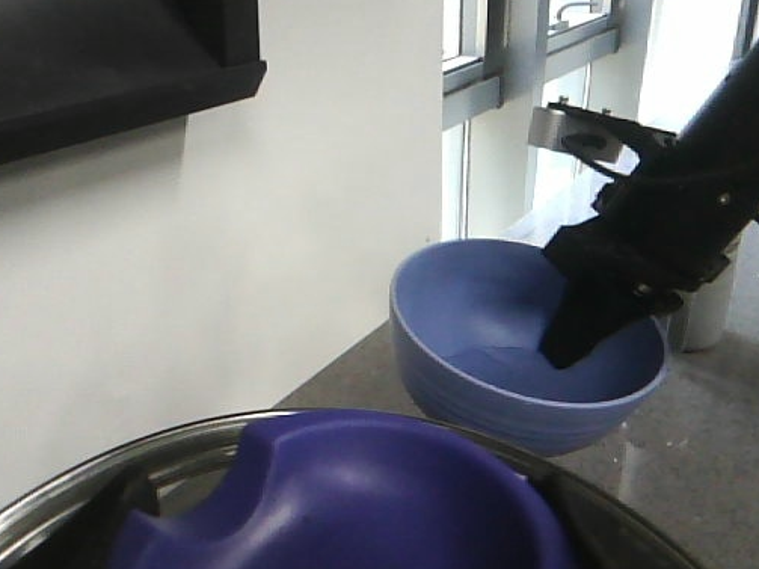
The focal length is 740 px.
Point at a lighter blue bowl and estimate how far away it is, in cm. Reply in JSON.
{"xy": [473, 301], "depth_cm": 47.2}
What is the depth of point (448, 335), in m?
0.461
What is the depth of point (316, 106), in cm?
63.8
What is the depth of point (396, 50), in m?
0.720
